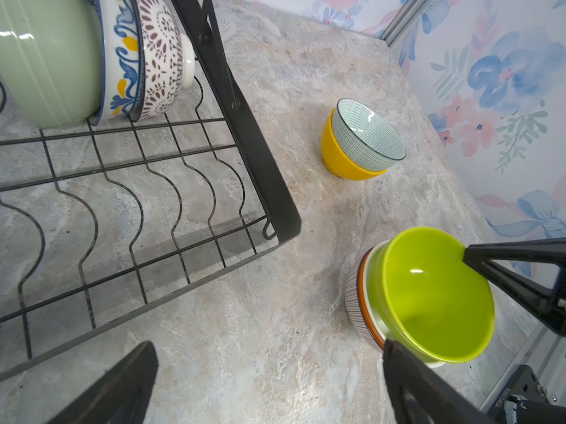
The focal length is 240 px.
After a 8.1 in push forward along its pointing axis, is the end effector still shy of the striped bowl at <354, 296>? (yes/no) No
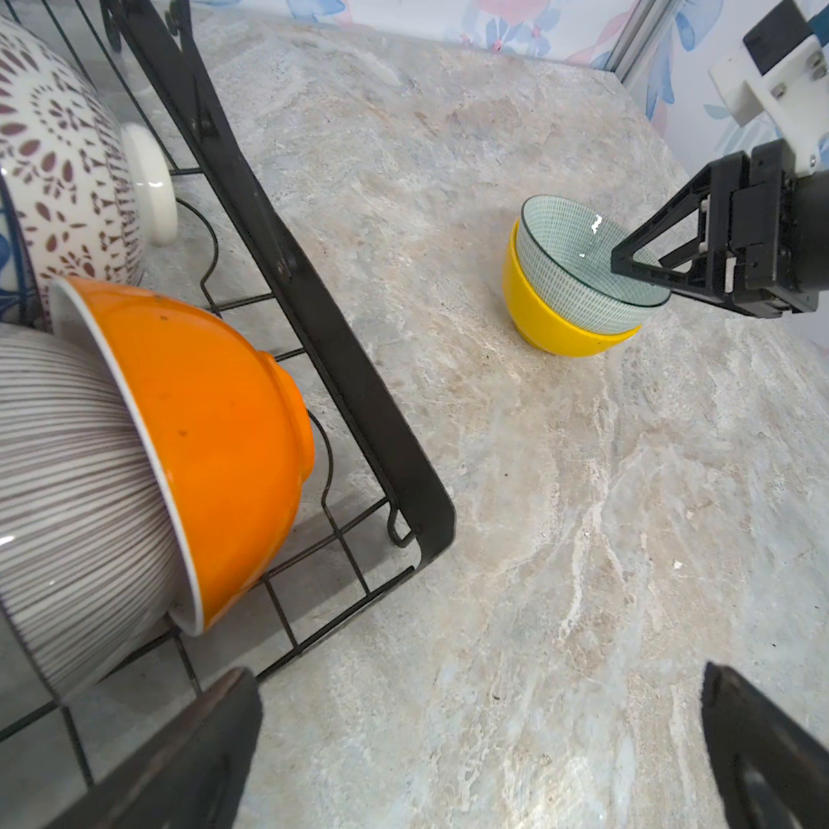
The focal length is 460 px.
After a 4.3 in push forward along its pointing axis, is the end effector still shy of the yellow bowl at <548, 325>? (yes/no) Yes
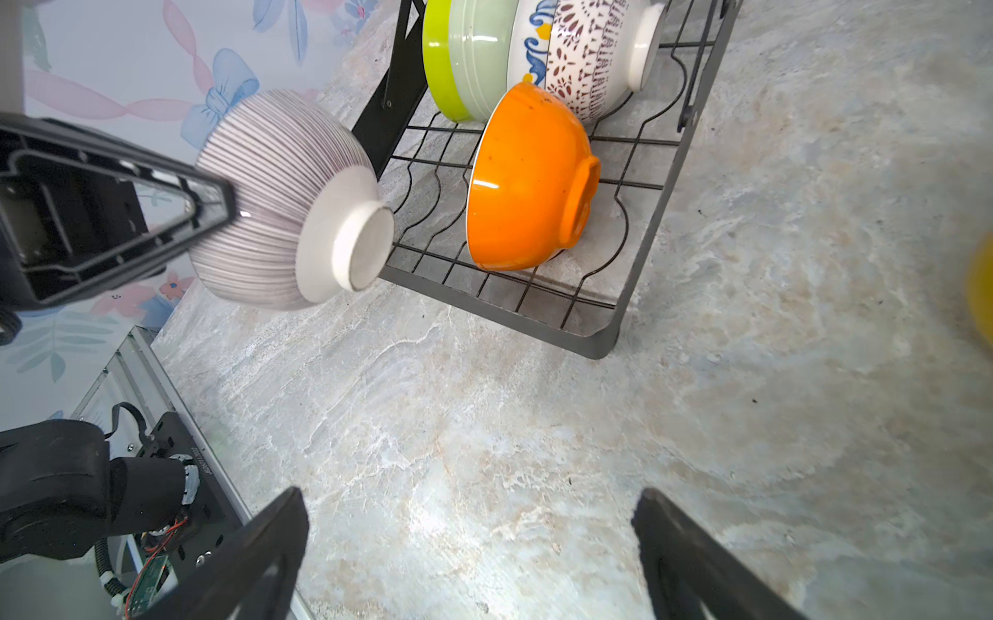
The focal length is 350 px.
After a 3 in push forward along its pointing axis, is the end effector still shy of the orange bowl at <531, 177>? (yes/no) Yes
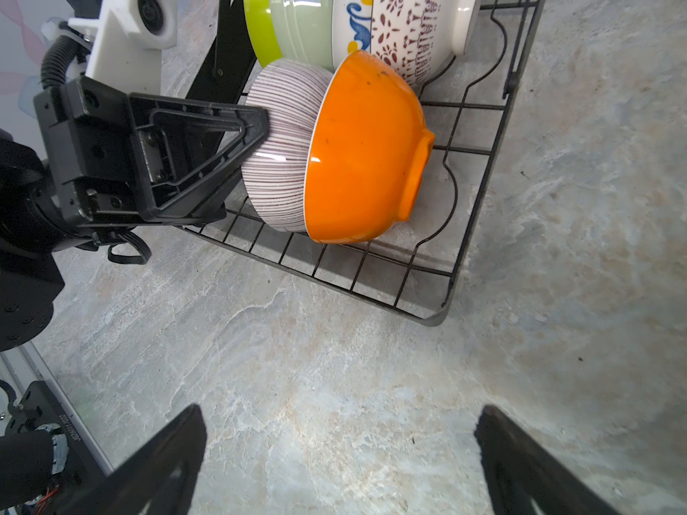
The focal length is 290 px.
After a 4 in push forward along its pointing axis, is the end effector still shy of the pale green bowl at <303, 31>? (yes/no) Yes
